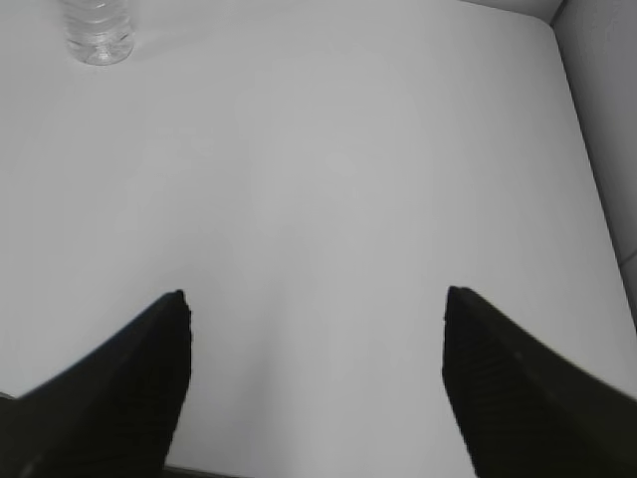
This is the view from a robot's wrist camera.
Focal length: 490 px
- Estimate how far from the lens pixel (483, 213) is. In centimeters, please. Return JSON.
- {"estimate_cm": 45.7}
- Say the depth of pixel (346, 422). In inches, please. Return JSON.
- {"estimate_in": 12.8}
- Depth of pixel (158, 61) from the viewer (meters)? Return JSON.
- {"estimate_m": 0.491}
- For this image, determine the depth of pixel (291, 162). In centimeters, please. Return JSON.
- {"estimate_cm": 44.8}
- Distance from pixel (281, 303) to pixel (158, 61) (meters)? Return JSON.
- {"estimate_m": 0.286}
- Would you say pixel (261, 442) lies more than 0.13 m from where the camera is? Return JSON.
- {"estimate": true}
